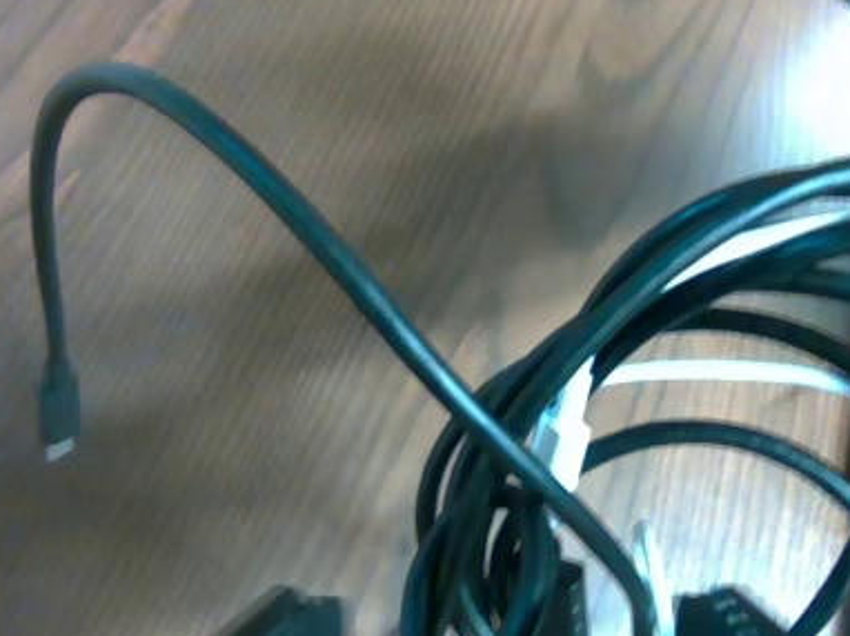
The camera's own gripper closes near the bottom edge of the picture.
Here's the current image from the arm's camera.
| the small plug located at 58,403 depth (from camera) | 0.27 m. |
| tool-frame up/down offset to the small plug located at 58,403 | 0.06 m down. |
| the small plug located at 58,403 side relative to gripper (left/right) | Left. |
